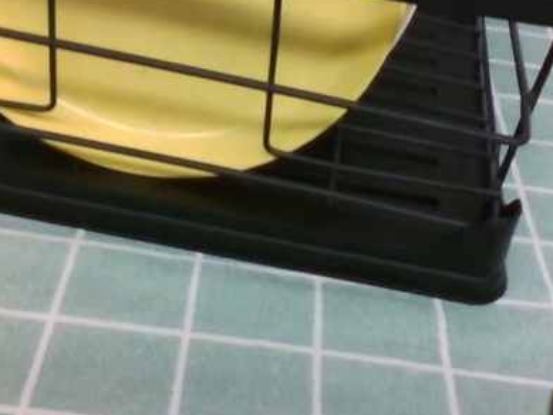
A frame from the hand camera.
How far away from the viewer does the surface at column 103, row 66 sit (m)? 0.352 m
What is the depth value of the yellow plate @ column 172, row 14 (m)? 0.337 m
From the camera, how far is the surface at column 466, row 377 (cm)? 32.4 cm
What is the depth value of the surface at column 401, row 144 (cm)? 40.5 cm
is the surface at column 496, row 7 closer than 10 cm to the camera nope
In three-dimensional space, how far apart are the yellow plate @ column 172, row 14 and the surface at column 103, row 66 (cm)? 3.8 cm
